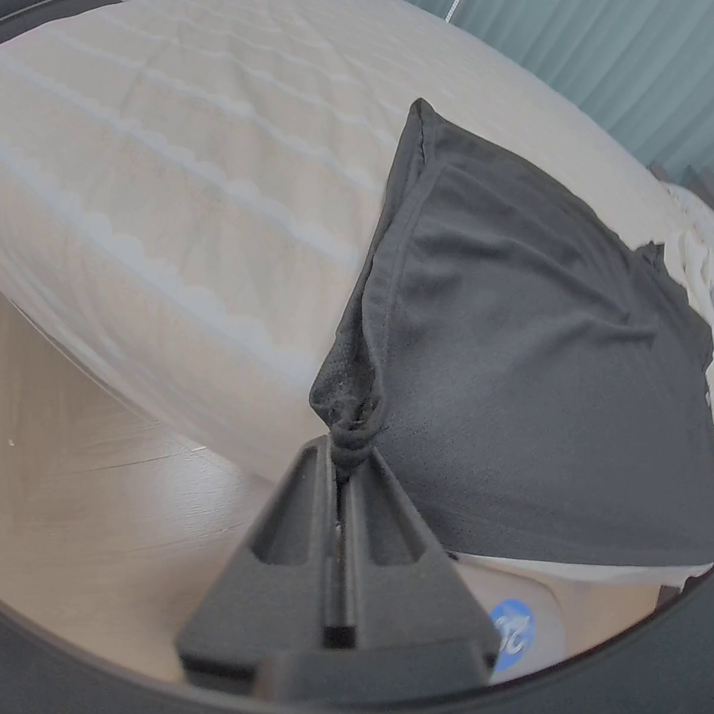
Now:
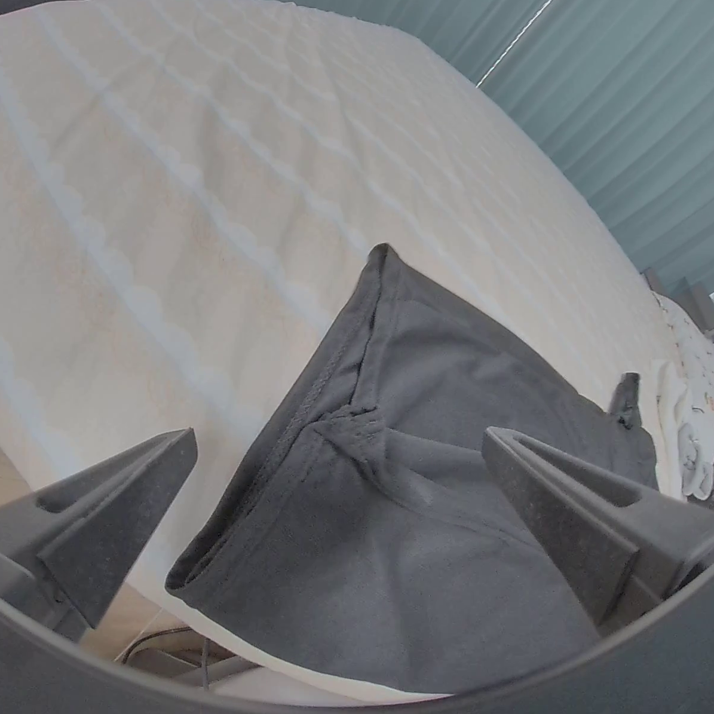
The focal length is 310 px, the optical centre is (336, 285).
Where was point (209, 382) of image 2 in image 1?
[310, 233]
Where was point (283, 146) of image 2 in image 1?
[304, 83]
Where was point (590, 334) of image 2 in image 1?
[603, 207]
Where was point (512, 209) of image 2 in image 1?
[505, 112]
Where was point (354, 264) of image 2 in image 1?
[389, 153]
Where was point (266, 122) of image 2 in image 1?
[283, 69]
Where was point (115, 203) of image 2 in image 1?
[192, 134]
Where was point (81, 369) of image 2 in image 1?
[205, 239]
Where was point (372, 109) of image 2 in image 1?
[361, 50]
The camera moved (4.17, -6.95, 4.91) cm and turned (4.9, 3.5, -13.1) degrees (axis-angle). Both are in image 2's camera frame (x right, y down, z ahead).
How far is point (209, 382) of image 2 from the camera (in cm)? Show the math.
Same point in image 1: (310, 233)
Lens distortion: too large to triangulate
Estimated depth ≈ 14.6 cm
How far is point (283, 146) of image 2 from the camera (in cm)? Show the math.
Same point in image 1: (304, 83)
Lens distortion: too large to triangulate
Estimated depth ≈ 26.3 cm
